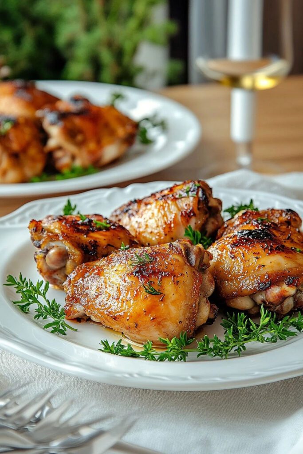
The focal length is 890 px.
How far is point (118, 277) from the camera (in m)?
0.55
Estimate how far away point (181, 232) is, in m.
0.63
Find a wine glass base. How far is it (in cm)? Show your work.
Pixel: (234, 166)
Edge pixels: (203, 169), (282, 167)
Apparent size = sqrt((282 - 203)^2 + (169 - 167)^2) = 79 px
Actual size: about 8.5 cm
Distance from the camera = focal length * actual size / apparent size = 890 * 8.5 / 79 = 95.8 cm
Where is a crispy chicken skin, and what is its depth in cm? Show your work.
Pixel: (130, 295)
Edge pixels: (65, 298), (213, 286)
Apparent size = sqrt((213 - 65)^2 + (298 - 286)^2) = 148 px
Actual size: about 8.9 cm
Distance from the camera = focal length * actual size / apparent size = 890 * 8.9 / 148 = 53.5 cm
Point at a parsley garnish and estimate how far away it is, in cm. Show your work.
Pixel: (41, 308)
Edge pixels: (8, 275), (76, 330)
Apparent size = sqrt((76 - 8)^2 + (330 - 275)^2) = 87 px
Actual size: about 5.7 cm
Distance from the camera = focal length * actual size / apparent size = 890 * 5.7 / 87 = 58.3 cm
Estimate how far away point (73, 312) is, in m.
0.56
